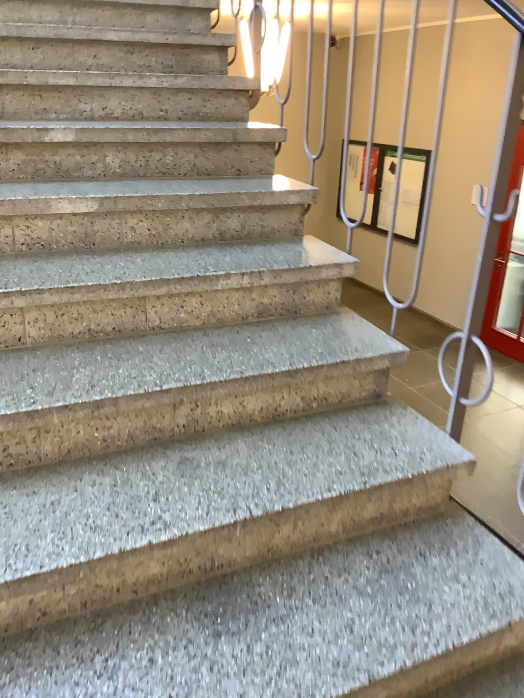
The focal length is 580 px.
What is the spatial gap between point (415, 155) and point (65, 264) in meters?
0.99

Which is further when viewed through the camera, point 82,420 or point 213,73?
point 213,73

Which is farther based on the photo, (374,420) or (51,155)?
(51,155)

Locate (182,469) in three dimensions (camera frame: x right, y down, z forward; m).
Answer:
(-0.18, 0.29, 1.32)

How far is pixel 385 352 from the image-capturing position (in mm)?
1583

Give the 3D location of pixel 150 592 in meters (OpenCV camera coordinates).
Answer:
(-0.23, 0.51, 1.19)

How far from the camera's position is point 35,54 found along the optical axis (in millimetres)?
2285

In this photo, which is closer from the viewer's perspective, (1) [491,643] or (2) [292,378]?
(1) [491,643]

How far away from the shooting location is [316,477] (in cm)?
130

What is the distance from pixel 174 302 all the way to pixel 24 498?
0.63m

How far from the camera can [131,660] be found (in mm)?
1050

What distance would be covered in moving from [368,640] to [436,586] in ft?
0.75

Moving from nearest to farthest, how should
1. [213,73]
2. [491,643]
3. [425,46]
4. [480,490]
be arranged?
[491,643]
[425,46]
[213,73]
[480,490]

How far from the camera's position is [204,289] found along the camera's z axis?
1.61m

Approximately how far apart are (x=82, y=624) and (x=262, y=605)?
352mm

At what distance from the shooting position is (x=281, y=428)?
1.51 m

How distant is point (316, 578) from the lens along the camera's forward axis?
125 centimetres

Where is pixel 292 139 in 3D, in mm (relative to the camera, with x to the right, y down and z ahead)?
(110, -715, 2055)

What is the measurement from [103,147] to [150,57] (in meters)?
0.65

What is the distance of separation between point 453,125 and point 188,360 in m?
0.85

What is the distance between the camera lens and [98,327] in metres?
1.56

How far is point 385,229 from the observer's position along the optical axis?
1.63m

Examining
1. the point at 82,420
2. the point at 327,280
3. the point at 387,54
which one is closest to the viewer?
the point at 82,420
